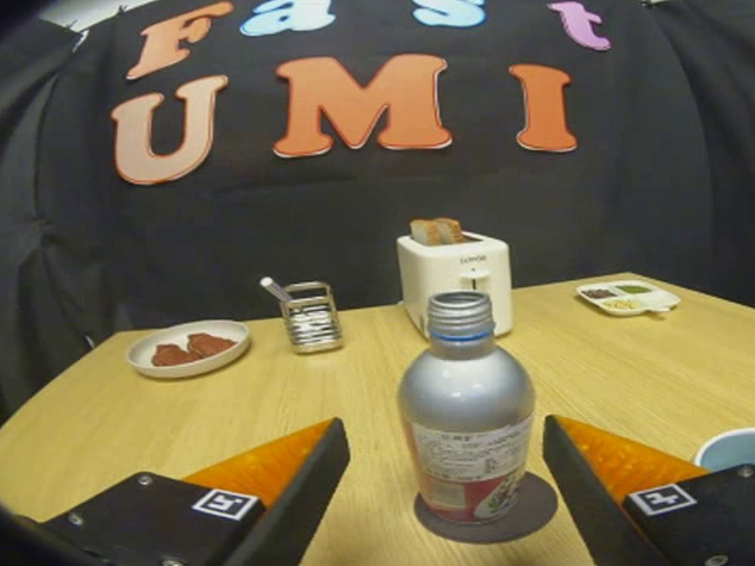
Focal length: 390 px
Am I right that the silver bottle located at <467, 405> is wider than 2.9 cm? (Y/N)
Y.
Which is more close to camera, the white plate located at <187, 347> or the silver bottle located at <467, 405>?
The silver bottle.
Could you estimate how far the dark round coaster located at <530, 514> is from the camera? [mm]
Around 187 mm.
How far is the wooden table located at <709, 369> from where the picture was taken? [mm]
Around 325 mm.
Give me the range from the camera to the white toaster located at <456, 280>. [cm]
Around 46.5 cm.
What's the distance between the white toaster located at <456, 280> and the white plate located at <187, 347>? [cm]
Around 39.0 cm.
